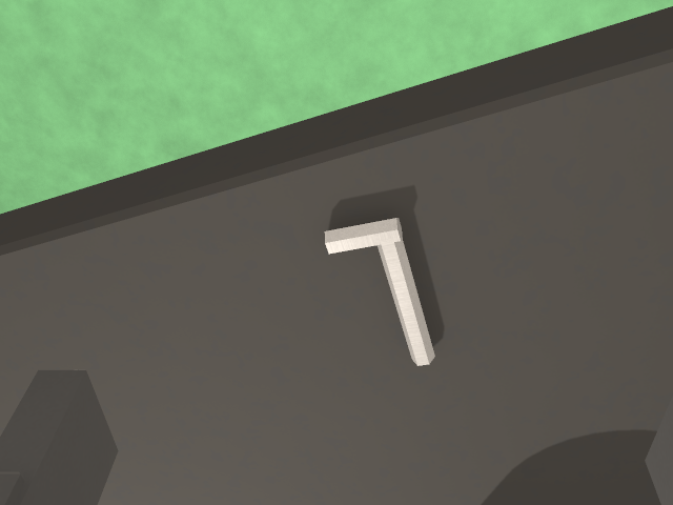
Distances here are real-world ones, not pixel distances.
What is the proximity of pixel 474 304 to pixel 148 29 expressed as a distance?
106.9 cm

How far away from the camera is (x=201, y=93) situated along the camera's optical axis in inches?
45.25

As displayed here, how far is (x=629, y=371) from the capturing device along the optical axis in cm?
17.5

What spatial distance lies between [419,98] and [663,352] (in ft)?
0.311

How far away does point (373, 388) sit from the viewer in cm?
19.0

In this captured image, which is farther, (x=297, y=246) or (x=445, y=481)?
(x=445, y=481)

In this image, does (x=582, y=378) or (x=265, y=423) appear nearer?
(x=582, y=378)

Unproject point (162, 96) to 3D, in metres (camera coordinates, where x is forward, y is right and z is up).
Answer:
(1.162, -0.312, 0.281)

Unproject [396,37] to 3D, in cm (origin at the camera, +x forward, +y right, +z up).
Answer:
(105.2, 10.0, 35.5)

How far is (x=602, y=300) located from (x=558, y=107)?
55 mm

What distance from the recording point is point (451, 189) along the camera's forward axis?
150 millimetres

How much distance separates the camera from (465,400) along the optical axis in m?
0.188

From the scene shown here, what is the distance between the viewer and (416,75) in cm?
108.2

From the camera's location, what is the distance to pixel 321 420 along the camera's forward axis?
200mm

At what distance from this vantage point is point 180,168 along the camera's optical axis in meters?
0.178

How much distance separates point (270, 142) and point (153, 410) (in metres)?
0.097

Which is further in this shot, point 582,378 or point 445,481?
point 445,481
